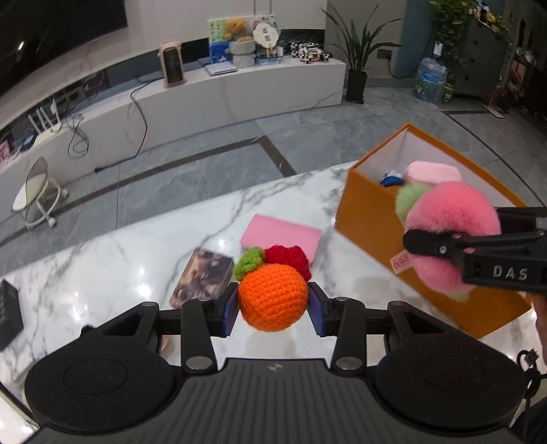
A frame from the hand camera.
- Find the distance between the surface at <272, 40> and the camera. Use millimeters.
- 1163 millimeters
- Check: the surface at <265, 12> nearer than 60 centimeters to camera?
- No
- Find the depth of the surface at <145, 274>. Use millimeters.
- 336 millimeters
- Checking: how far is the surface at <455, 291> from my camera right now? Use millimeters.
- 142 millimeters
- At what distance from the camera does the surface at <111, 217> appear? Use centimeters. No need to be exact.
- 94 centimeters
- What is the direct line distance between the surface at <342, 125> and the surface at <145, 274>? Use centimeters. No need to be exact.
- 133 centimeters
